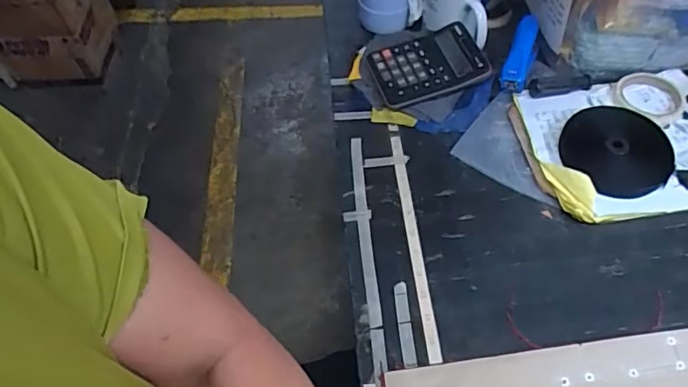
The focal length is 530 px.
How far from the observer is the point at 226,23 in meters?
2.28

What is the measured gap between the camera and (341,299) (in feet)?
4.45

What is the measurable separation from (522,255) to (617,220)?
0.13 meters

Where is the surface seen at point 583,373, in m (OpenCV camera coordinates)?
(0.225, 0.169, 0.464)

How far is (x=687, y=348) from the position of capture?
469 millimetres

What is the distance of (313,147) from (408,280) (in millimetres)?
1261

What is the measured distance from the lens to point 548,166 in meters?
0.61

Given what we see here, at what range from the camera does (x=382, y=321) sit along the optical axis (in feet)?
1.72

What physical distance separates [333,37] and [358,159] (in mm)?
223

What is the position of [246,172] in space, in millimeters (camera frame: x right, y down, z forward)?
(-286, -60, 1699)

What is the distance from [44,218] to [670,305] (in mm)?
534

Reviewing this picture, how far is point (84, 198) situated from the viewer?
11.72 inches

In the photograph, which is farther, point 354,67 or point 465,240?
point 354,67

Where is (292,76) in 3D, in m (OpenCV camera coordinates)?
(-0.172, -0.424, 2.005)

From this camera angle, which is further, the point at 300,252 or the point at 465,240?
the point at 300,252

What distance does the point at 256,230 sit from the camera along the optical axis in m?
1.61

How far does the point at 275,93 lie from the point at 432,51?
135.1cm

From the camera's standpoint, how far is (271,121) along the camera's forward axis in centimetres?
186.1

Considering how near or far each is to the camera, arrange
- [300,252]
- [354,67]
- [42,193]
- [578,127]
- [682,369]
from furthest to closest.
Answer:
[300,252], [354,67], [578,127], [682,369], [42,193]

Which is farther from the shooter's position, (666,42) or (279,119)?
(279,119)

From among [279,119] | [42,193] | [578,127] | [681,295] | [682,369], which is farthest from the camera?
[279,119]

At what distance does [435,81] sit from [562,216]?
239 mm

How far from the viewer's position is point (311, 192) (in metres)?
1.60
